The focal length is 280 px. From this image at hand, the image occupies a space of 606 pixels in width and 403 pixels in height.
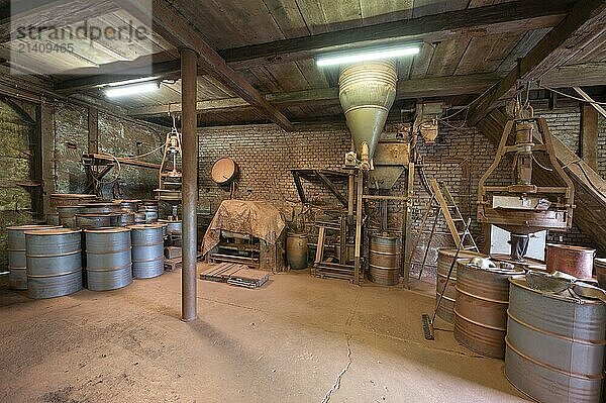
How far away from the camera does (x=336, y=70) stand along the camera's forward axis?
4332 mm

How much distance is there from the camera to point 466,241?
211 inches

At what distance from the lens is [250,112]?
6656 millimetres

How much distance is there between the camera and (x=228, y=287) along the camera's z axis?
15.0ft

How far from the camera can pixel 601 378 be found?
2016 millimetres

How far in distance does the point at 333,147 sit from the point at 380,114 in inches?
94.5

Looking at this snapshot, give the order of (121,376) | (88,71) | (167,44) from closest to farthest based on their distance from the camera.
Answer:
(121,376) → (167,44) → (88,71)

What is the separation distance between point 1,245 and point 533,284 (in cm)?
726

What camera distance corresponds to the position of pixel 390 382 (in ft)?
7.59

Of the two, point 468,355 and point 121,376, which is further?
point 468,355

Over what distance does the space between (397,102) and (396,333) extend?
4.34 meters

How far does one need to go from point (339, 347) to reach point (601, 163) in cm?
551

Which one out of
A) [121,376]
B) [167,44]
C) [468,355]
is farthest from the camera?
[167,44]

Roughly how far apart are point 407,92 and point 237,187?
15.3 feet

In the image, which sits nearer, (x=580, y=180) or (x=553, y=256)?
(x=553, y=256)

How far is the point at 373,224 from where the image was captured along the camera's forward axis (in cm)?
602

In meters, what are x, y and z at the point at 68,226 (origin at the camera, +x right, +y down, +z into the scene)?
(-3.73, 0.40, 4.46)

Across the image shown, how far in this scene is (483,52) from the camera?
3.57 metres

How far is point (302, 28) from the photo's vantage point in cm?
316

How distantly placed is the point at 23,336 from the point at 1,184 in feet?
10.6

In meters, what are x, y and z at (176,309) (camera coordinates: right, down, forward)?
(-1.64, 1.40, 3.64)

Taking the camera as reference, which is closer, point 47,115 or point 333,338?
point 333,338

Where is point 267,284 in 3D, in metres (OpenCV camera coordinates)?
(-0.61, 1.42, 4.80)
